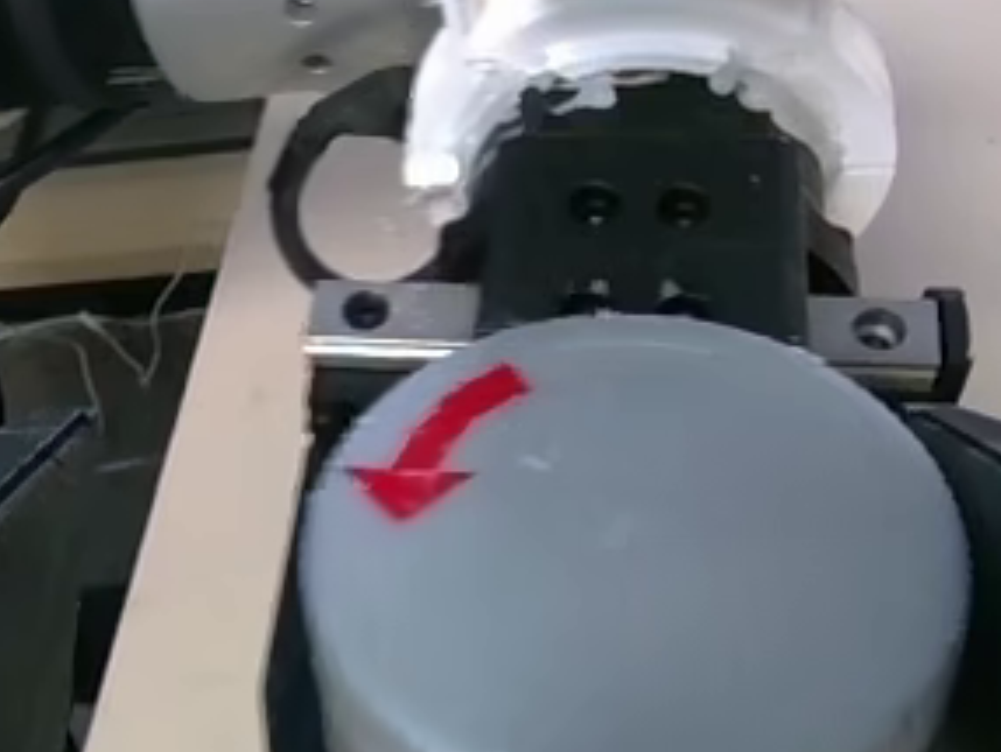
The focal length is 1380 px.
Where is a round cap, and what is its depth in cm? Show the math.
Location: (638, 571)
Opposite edges: (302, 601), (967, 601)
Apparent size = 967 - 302 = 665 px
Physical size: about 4.7 cm
Depth = focal length * physical size / apparent size = 1380 * 4.7 / 665 = 9.8 cm
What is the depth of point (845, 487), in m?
0.103
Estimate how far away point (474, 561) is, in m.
0.101
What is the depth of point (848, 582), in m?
0.097
